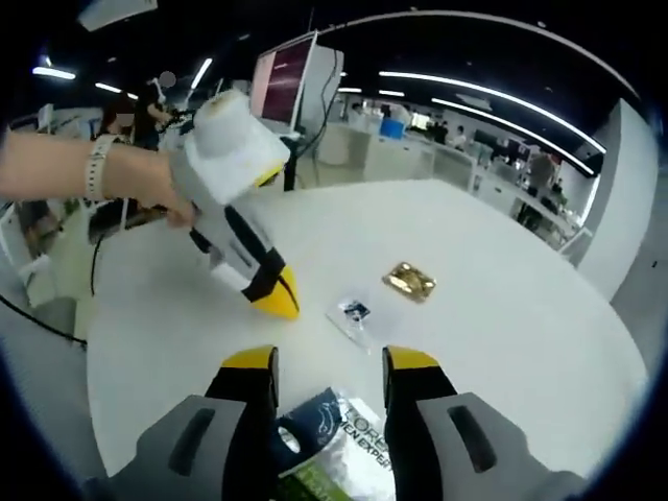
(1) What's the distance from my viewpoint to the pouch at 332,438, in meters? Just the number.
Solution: 0.120
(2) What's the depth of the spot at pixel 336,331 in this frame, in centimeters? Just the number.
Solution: 21.1
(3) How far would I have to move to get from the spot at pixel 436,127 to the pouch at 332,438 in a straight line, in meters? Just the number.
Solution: 5.359
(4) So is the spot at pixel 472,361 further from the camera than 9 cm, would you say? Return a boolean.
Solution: True
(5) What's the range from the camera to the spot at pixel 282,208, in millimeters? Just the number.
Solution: 419
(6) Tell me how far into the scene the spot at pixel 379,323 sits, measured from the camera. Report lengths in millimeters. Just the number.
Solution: 226
